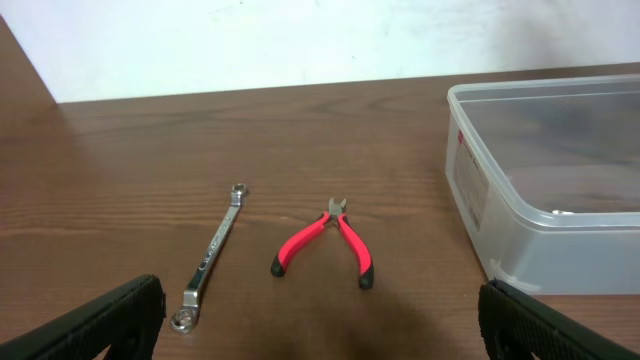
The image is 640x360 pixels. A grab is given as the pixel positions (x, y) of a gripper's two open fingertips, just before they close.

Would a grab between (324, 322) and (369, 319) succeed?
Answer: No

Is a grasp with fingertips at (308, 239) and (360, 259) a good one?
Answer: No

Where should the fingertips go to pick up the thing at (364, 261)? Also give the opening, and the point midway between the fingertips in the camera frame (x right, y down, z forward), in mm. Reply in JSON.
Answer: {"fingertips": [[343, 264], [382, 261]], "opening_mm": 34, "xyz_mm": [36, 72, 285]}

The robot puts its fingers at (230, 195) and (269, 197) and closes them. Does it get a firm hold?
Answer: No

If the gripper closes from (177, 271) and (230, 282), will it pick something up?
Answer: Yes

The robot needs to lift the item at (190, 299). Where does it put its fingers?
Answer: [[201, 246], [233, 248]]

